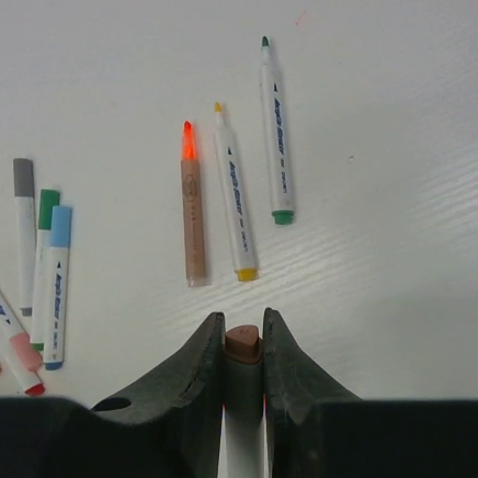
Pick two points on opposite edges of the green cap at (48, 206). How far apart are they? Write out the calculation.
True span: about 3.0 cm
Edges: (47, 230), (50, 189)
Apparent span = sqrt((50 - 47)^2 + (230 - 189)^2) = 41 px
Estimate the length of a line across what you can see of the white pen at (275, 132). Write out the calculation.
True span: about 11.3 cm
Edges: (266, 37), (284, 224)
Apparent span = sqrt((284 - 266)^2 + (224 - 37)^2) = 188 px
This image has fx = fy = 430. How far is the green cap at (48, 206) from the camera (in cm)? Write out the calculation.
Distance = focal length * true span / apparent span = 430 * 3.0 / 41 = 31.5 cm
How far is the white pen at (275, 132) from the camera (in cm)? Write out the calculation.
Distance = focal length * true span / apparent span = 430 * 11.3 / 188 = 25.8 cm
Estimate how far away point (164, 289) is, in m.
0.289
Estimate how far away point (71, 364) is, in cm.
32.1
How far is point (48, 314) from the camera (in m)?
0.317
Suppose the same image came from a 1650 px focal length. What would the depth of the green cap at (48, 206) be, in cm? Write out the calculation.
Distance = focal length * true span / apparent span = 1650 * 3.0 / 41 = 120.7 cm
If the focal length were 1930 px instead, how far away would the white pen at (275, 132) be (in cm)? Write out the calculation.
Distance = focal length * true span / apparent span = 1930 * 11.3 / 188 = 116.0 cm
